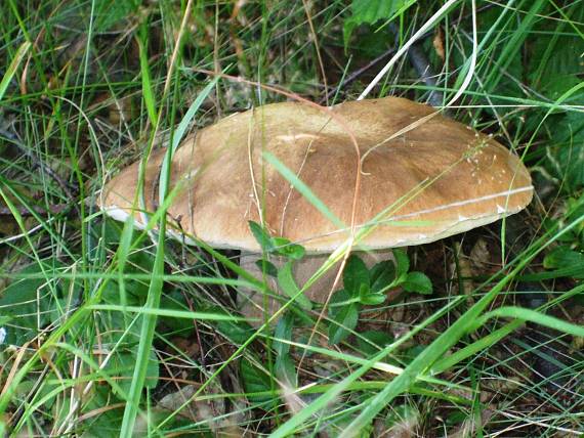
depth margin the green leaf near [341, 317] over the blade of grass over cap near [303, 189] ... 54 mm
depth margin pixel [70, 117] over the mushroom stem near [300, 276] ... 122 mm
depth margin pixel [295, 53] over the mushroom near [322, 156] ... 172 mm
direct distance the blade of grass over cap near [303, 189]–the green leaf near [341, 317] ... 75 mm
